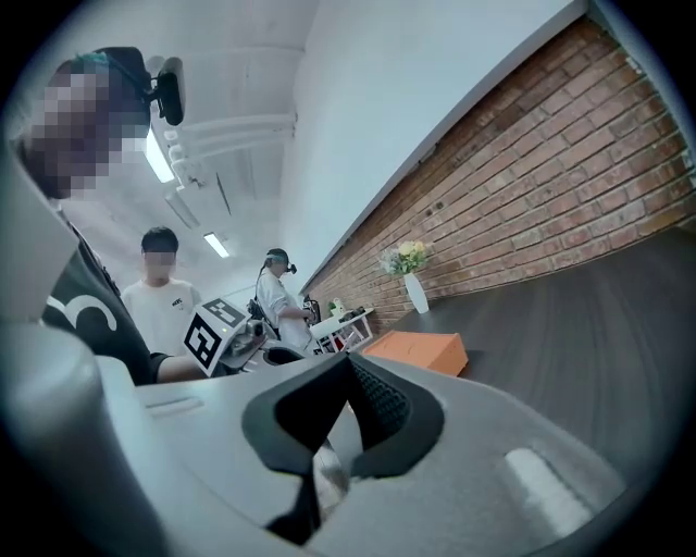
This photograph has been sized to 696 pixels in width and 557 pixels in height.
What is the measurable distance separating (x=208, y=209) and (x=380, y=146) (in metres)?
2.45

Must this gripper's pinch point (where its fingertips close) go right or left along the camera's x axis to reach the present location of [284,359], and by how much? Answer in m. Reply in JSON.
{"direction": "left", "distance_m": 0.088}

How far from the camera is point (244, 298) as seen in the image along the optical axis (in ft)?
13.03

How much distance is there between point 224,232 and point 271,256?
8.776 feet

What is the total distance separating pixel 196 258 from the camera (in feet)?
10.83

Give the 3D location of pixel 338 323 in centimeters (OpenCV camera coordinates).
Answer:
(-9.1, 43.4, 145.1)

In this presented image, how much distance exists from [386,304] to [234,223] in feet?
10.73

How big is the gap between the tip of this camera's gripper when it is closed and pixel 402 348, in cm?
34.8

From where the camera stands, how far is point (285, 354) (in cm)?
22.4

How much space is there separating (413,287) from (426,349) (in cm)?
47.5

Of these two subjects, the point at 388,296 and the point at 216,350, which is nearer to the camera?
the point at 216,350

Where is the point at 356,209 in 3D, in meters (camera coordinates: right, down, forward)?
(0.048, -0.436, 1.039)

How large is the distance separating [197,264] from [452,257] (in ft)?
17.94

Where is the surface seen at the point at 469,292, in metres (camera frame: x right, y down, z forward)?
(0.580, 0.079, 0.689)

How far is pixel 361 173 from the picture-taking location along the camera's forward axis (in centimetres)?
86.7

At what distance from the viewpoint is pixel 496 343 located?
295 millimetres

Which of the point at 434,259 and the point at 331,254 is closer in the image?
the point at 434,259

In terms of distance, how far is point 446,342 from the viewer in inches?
12.23

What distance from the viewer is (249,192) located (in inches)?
91.06

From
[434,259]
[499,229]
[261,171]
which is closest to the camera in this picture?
[499,229]

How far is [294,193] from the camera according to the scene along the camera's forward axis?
197.9 cm

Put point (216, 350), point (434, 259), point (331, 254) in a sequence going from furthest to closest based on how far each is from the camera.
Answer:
point (331, 254), point (434, 259), point (216, 350)

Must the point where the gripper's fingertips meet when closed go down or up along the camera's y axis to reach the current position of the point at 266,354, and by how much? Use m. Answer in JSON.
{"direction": "down", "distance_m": 0.055}

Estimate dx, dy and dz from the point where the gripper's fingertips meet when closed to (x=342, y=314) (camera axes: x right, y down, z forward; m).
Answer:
(-0.057, 0.319, 1.425)

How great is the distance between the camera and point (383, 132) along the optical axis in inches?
24.82

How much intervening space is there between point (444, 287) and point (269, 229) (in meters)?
3.79

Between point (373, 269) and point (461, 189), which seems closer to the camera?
point (461, 189)
